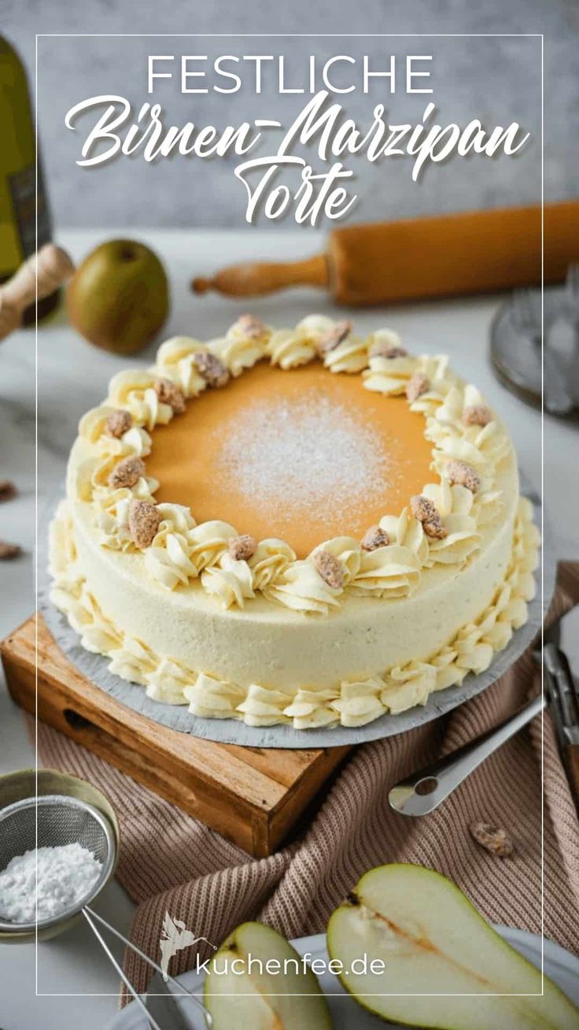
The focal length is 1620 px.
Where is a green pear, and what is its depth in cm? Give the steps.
Pixel: (118, 297)
Opposite edges: (112, 350), (126, 240)
Size in the image = sqrt((126 - 112)^2 + (350 - 240)^2) = 111 px
Actual size: about 7.7 cm
Depth = focal length * actual size / size in the image = 1620 * 7.7 / 111 = 112.4 cm
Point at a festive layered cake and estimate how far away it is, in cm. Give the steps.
Pixel: (293, 525)
Opposite edges: (54, 521), (536, 534)
Size in the image = sqrt((536 - 54)^2 + (534 - 521)^2) = 482 px
Actual size: about 26.4 cm
Depth = focal length * actual size / size in the image = 1620 * 26.4 / 482 = 88.7 cm
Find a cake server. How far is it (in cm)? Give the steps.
Pixel: (455, 766)
Opposite edges: (394, 809), (544, 701)
Size in the image = sqrt((544 - 394)^2 + (809 - 701)^2) = 185 px
Actual size: about 9.8 cm
Depth = focal length * actual size / size in the image = 1620 * 9.8 / 185 = 85.8 cm
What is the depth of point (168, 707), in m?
0.864
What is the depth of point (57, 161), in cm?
139.8
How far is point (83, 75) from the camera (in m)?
1.342
